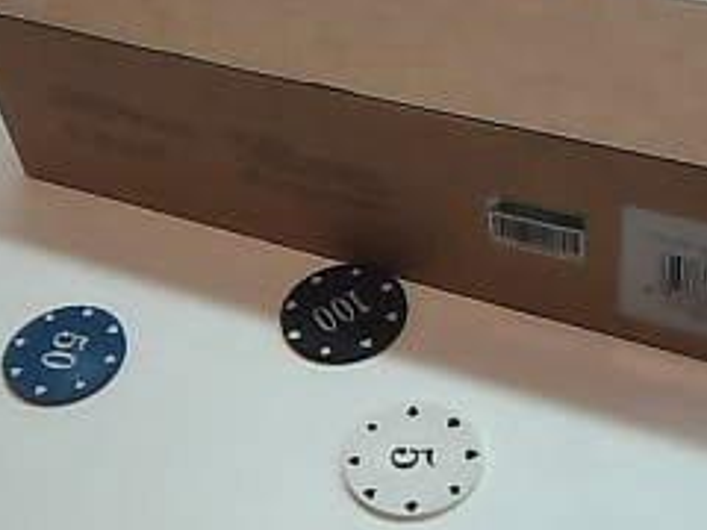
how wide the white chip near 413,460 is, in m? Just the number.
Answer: 0.039
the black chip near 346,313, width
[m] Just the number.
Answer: 0.039
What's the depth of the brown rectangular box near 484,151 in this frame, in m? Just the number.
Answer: 0.354
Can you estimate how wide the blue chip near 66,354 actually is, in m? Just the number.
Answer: 0.039
